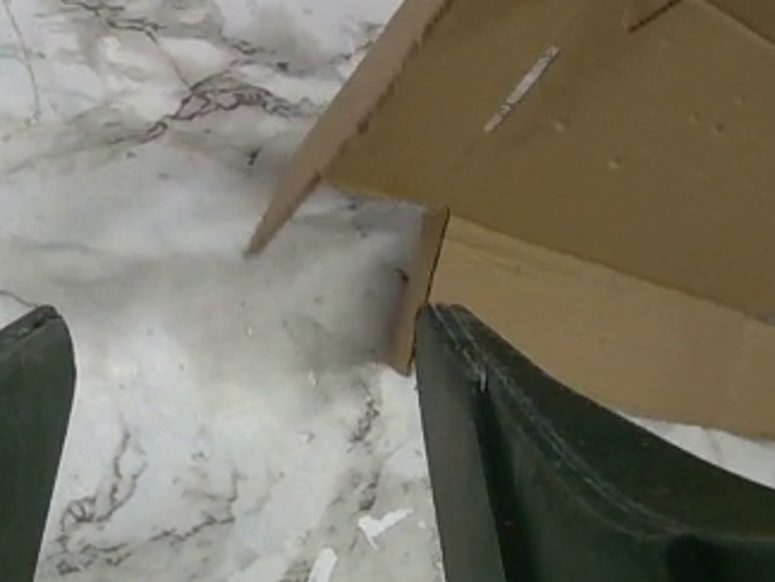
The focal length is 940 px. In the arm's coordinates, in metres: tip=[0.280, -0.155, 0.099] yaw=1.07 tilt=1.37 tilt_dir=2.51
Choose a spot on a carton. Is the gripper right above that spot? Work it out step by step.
Carton: pixel (745, 135)
Going straight down, the gripper lands at: (41, 432)
Error right in the picture ≈ 0.166 m
Error up in the picture ≈ 0.088 m
Picture right, in the arm's axes = (cos(yaw), sin(yaw)) = (cos(1.07), sin(1.07)) = (0.480, 0.877)
Picture up, in the arm's axes = (-sin(yaw), cos(yaw)) = (-0.877, 0.480)
Move = error right × picture right + error up × picture up = 0.166 × (0.480, 0.877) + 0.088 × (-0.877, 0.480) = (0.003, 0.188) m
Goal = tip + move = (0.280, -0.155) + (0.003, 0.188) = (0.283, 0.033) m
Length of the move = √(0.003² + 0.188²) = 0.188 m
Lined up (within 0.02 m)? 0.188 ≥ 0.02, so no
